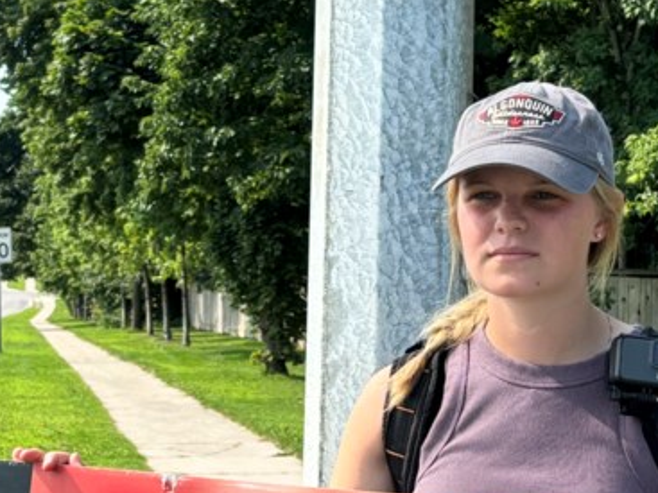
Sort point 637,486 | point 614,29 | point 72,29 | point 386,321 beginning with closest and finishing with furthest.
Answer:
point 637,486 < point 386,321 < point 614,29 < point 72,29

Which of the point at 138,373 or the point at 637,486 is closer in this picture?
the point at 637,486

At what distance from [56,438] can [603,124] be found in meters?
13.2

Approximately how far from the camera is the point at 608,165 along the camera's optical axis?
261 centimetres

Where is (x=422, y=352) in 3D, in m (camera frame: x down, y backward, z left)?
(0.19, -2.67, -0.17)

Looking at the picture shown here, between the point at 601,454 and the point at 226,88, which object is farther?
the point at 226,88

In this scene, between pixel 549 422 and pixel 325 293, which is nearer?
pixel 549 422

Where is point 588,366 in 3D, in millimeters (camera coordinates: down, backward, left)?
(208, -2533, -449)

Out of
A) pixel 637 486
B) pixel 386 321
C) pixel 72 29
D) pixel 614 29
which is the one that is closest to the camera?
pixel 637 486

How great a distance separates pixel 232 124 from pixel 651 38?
6.18 metres

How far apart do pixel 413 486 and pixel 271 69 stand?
18.5 meters

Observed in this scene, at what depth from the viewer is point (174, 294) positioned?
62.9 m

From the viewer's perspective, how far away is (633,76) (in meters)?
19.2

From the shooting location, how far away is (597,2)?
19.5 meters

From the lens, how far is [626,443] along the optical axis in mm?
2470

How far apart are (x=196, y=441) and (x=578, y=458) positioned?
43.7ft

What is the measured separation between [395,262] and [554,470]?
32.4 inches

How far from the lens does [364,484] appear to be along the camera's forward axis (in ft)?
8.81

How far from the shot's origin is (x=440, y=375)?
104 inches

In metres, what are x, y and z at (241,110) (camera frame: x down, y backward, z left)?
(-2.03, -21.80, 1.31)

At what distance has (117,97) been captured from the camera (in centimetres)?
2498

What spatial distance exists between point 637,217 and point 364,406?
16.9 meters

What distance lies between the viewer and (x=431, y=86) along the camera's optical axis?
3229 millimetres
